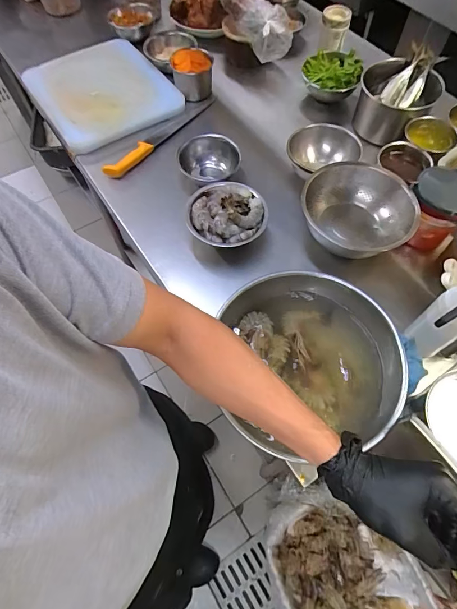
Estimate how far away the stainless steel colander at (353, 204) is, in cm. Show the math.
Endpoints: (301, 209), (420, 209)
Actual span ≈ 25.4 cm
Apparent span = 420 − 301 = 119 px
Focal length ≈ 360 px
Depth = focal length × actual span ÷ apparent span = 360 × 25.4 ÷ 119 = 76.8 cm
